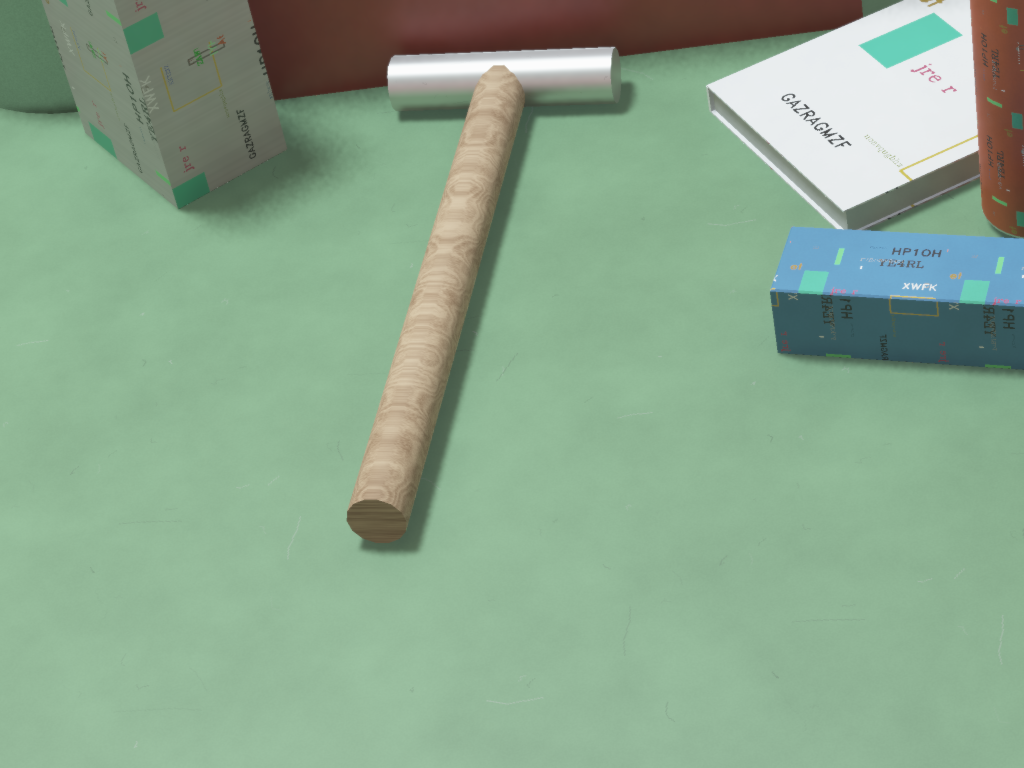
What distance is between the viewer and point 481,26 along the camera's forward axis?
4.246 ft

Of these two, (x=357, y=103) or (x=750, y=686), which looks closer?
(x=750, y=686)

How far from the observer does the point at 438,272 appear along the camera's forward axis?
115.7 cm

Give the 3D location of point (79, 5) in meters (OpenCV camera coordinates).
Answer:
(-0.202, -0.176, 1.234)

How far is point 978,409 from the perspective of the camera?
3.521 ft

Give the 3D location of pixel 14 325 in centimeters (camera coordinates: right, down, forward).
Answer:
(-22.9, -2.7, 122.0)

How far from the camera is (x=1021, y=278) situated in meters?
1.075

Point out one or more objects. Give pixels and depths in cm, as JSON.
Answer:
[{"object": "hammer", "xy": [456, 245], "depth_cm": 117.1}]

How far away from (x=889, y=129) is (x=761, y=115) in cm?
6.1

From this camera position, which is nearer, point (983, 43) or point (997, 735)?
point (997, 735)

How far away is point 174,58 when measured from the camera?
122.4cm

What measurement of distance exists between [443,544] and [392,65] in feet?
1.022

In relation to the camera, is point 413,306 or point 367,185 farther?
point 367,185

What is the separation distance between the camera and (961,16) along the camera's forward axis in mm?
1255

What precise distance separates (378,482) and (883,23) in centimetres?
37.2

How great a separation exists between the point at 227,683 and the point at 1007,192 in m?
0.392

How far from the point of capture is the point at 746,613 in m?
1.009

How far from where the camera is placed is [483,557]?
105.5cm
